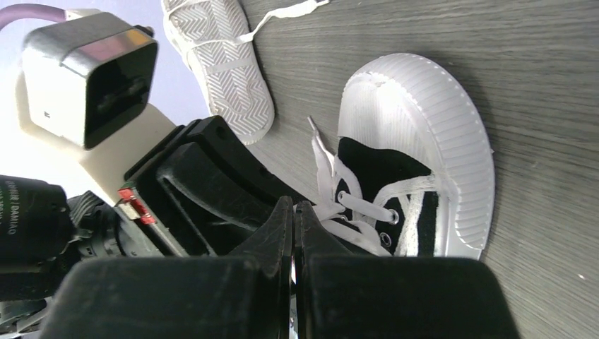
If the photo were read like a map with north at the top, which of the shoe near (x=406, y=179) or the white ribbed sole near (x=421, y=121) would be further north?
=> the white ribbed sole
As seen from the camera, a string stretched from the shoe to the gripper would run in which direction, left or right?
=> left
From the wrist camera's view, which side of the white ribbed sole faces toward the gripper: right or left?
=> left
If this photo were rotated 180 degrees, which would then sit nearer the top edge, the shoe or the white ribbed sole?
=> the shoe
